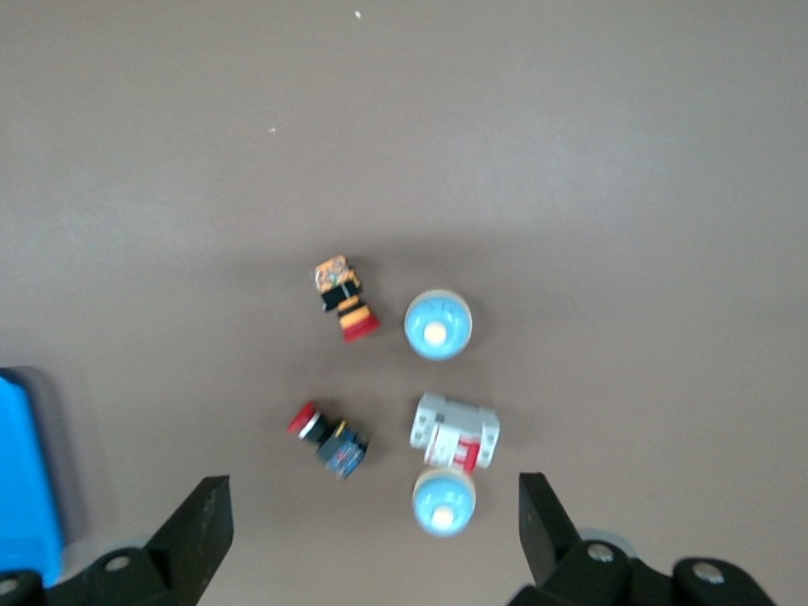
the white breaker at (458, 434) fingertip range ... 27.2 cm.
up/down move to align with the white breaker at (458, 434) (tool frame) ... Down 8.3 cm.
